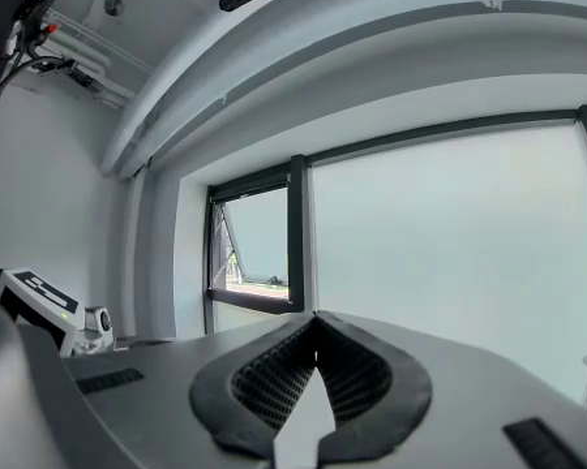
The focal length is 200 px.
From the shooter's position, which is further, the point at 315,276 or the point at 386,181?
the point at 315,276

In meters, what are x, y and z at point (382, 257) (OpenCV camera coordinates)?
(0.418, 0.114, 0.874)

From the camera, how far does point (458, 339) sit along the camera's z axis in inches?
25.54

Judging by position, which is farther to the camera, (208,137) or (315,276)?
(208,137)

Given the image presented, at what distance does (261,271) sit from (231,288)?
13.09 inches

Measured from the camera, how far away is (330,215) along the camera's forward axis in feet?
3.408

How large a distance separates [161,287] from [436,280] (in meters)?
1.850

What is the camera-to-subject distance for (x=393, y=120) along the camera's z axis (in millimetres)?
695

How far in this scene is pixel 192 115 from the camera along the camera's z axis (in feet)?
2.962

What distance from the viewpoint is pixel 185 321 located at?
1.356 meters

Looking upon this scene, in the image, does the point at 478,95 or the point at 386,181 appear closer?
the point at 478,95

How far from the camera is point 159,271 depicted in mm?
1484

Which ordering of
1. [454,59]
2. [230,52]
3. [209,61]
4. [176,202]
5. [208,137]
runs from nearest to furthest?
[454,59], [230,52], [209,61], [208,137], [176,202]

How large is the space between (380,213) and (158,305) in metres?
1.818

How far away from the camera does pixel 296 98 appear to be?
2.602 ft

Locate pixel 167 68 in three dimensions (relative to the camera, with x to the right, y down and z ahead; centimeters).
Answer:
(-55.4, -67.6, 60.1)

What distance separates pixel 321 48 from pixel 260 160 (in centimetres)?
68.8

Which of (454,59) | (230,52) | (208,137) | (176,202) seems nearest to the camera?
(454,59)

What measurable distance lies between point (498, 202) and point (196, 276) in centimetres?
188.9

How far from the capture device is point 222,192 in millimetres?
1478

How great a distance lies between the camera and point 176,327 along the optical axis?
1.293 metres

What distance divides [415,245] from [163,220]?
5.767ft

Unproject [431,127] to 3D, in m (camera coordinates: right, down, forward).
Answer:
(0.623, -0.486, 0.693)
